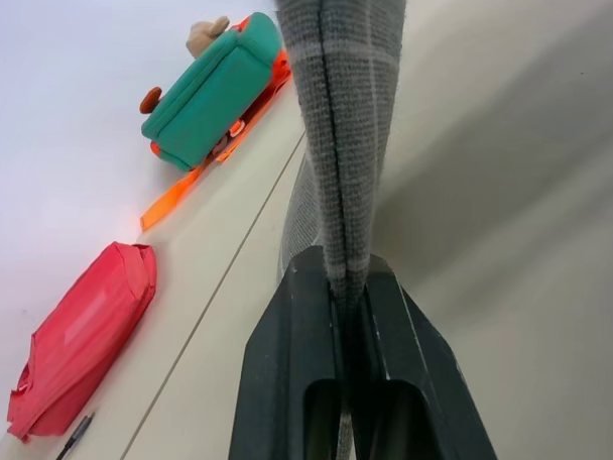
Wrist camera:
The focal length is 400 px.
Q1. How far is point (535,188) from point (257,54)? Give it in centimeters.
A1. 44.7 centimeters

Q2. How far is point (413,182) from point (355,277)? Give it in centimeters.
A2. 14.8 centimeters

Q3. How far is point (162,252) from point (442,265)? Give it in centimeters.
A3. 41.6 centimeters

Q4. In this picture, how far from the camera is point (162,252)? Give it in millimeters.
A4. The depth is 499 millimeters.

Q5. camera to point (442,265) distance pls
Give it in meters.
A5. 0.155 meters from the camera.

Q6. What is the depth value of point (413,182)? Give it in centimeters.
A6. Roughly 20.5 centimeters from the viewpoint.

